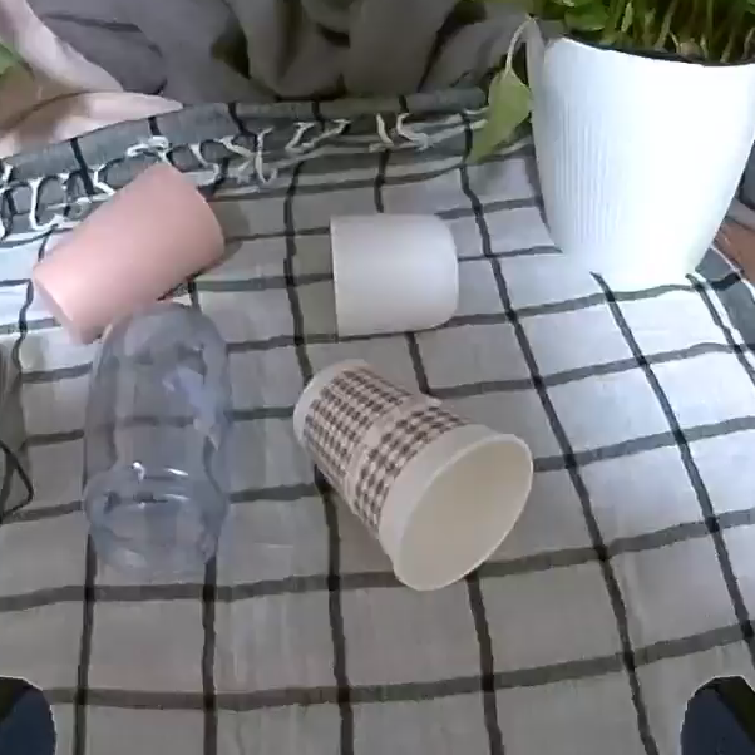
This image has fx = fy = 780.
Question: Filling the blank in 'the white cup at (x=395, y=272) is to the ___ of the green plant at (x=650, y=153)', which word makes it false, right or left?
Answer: right

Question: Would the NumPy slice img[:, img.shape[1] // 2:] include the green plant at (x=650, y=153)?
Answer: yes

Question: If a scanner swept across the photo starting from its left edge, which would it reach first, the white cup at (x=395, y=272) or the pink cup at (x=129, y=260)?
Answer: the pink cup

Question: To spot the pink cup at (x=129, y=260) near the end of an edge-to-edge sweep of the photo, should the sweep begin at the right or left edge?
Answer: right

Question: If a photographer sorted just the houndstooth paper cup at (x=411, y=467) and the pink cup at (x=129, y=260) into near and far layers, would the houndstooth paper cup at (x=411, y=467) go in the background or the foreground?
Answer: the foreground

